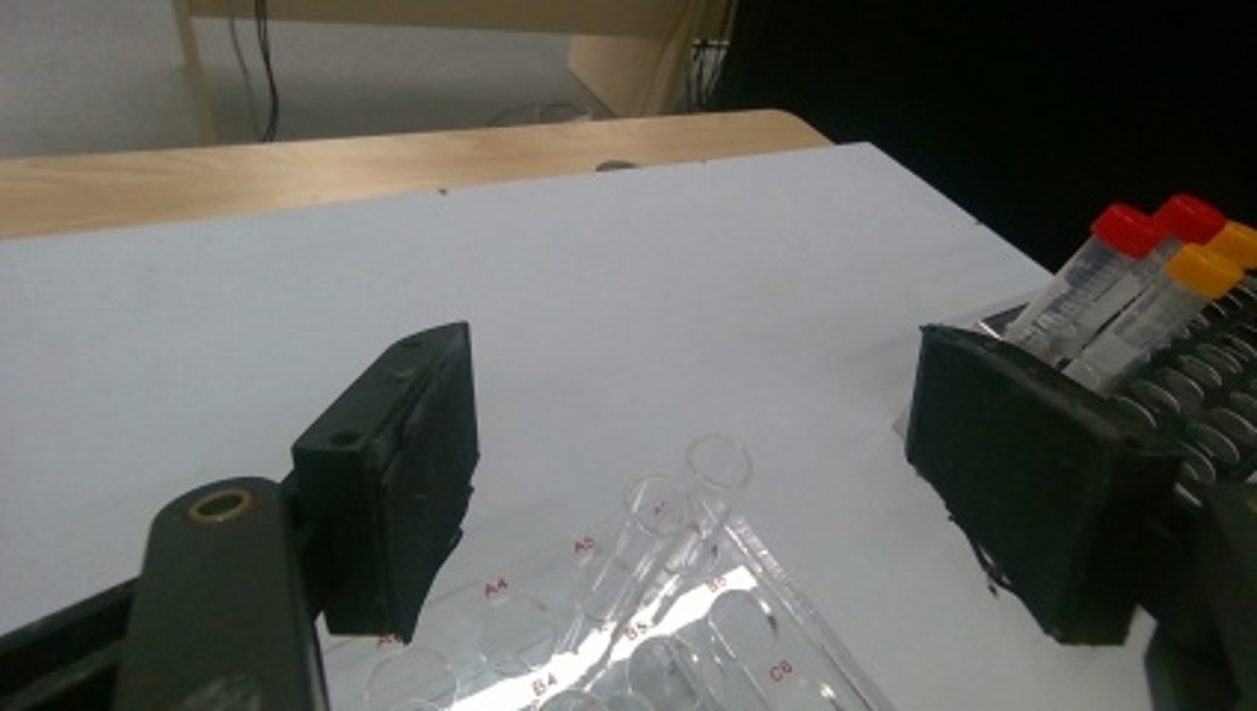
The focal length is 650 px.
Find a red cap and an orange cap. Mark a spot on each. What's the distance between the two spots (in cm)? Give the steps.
Red cap: pixel (1190, 217), depth ≈ 24.8 cm
Orange cap: pixel (1202, 271), depth ≈ 23.4 cm
Offset in the image plane ≈ 2.4 cm
Depth offset = 24.8 − 23.4 = 1.4 cm
Distance = √(offset in the image plane² + depth offset²) = √(2.4² + 1.4²) = 2.8 cm
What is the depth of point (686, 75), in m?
1.813
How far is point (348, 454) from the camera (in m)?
0.065
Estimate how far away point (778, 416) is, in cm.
31.0
